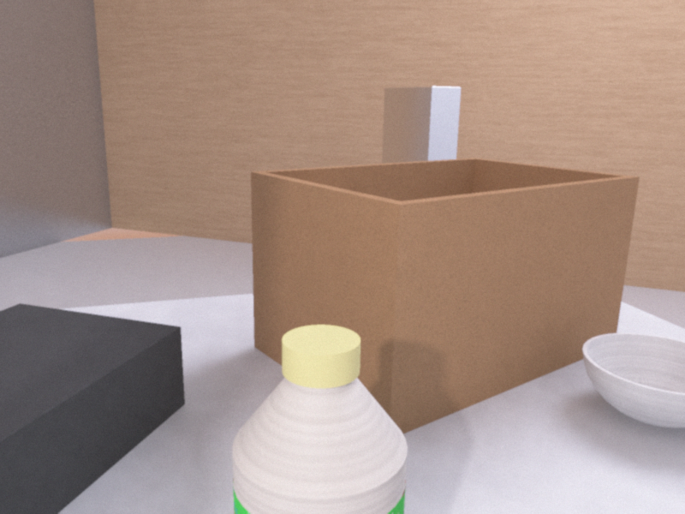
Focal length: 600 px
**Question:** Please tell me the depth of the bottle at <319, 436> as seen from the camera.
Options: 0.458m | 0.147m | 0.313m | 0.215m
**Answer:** 0.215m

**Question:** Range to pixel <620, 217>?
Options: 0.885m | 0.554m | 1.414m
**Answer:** 0.554m

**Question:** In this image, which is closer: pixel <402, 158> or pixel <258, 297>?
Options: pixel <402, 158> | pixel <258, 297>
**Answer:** pixel <258, 297>

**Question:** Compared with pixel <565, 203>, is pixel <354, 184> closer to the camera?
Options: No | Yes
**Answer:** No

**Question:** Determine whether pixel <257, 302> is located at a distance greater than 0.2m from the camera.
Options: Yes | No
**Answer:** Yes

